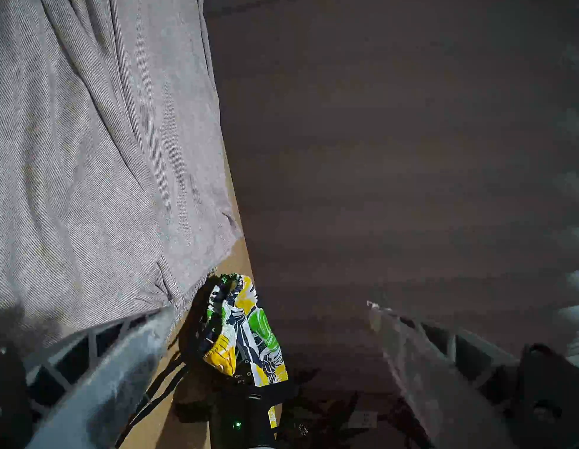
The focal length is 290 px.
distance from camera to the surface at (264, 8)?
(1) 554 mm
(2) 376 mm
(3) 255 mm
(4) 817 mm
(4)
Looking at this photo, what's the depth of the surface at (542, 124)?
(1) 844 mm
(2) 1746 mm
(1)
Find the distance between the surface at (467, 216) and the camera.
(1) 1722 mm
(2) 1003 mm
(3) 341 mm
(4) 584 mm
(2)
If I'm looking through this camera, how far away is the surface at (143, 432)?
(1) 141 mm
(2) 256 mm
(2)
